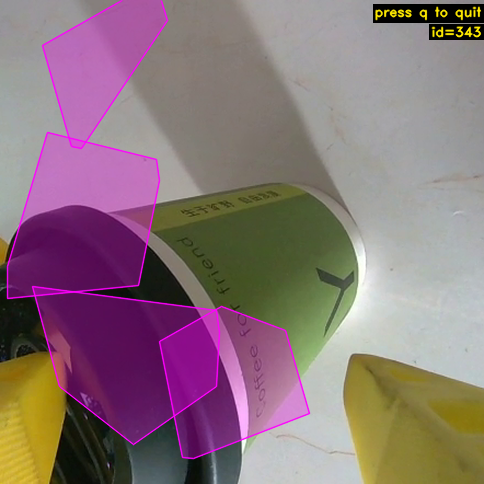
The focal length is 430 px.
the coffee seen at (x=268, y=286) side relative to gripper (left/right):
right
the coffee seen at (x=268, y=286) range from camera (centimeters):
11
